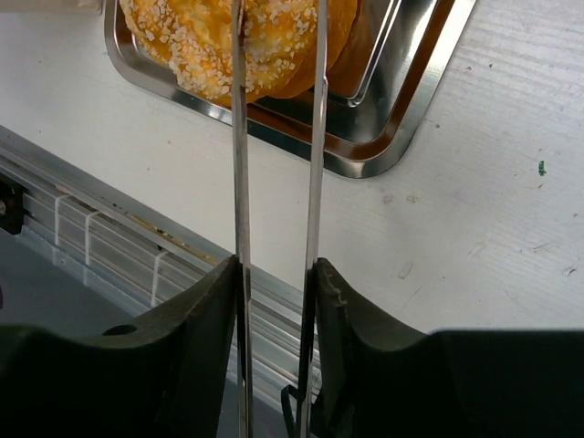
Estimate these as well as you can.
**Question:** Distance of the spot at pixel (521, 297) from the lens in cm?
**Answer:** 22.5 cm

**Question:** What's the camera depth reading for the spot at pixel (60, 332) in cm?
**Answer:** 48.2 cm

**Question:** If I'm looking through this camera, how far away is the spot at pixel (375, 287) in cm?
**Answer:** 26.6 cm

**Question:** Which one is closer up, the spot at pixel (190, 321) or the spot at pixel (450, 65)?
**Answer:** the spot at pixel (190, 321)

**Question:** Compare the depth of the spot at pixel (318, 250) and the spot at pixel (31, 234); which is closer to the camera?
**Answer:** the spot at pixel (318, 250)

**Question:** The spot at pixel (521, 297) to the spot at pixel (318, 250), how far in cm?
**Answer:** 13.7 cm

